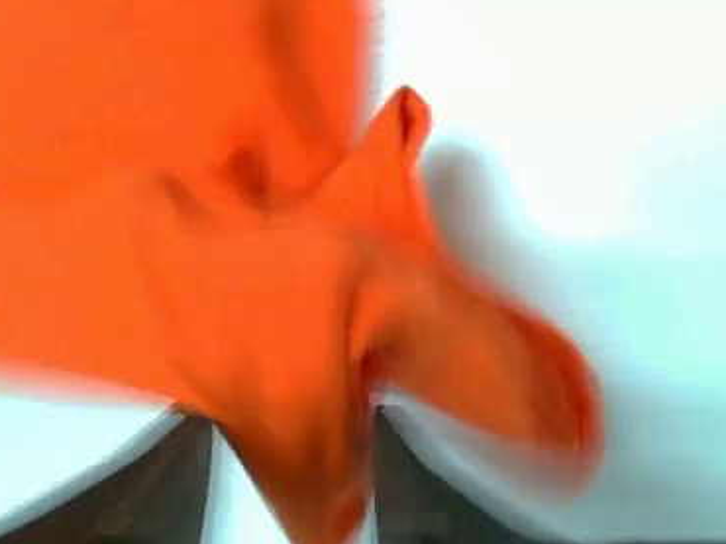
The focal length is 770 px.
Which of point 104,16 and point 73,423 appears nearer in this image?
point 104,16

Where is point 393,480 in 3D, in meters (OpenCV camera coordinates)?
(0.004, 0.028, 0.102)

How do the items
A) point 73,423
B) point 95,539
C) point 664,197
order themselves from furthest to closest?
point 73,423, point 664,197, point 95,539

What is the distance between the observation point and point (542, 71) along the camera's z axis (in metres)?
0.257

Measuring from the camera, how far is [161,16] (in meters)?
0.271

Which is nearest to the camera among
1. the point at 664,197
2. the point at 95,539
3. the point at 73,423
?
the point at 95,539

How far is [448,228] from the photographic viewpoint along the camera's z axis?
0.884 ft

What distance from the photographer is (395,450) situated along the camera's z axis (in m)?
0.113

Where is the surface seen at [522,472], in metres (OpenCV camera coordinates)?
(0.056, 0.070, 0.266)

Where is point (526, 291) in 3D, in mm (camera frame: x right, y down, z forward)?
(55, 7, 263)

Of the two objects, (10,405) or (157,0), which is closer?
(157,0)

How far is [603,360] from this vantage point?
25.6 cm

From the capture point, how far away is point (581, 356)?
0.255 meters

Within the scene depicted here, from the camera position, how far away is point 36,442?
0.336 metres

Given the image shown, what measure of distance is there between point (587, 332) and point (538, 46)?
0.094m

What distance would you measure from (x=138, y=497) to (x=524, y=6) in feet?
0.709

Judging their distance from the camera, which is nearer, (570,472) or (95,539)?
(95,539)

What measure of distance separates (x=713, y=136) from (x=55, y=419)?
0.279 metres

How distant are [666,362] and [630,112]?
0.080 m

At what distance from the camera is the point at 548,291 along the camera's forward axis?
26.0 centimetres

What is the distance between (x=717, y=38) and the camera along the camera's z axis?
240 mm

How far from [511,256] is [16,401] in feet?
0.749

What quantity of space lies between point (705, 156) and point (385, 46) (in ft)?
0.355
